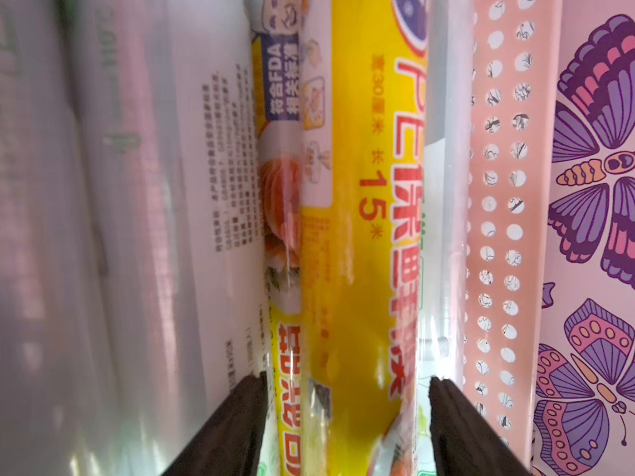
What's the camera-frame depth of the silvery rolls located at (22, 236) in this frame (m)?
0.069 m
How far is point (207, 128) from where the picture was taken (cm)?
8.4 cm
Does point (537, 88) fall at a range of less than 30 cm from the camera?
yes
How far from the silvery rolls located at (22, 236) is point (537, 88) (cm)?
20.2 cm
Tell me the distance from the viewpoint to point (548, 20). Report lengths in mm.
137 mm
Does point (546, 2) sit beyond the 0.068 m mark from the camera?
yes
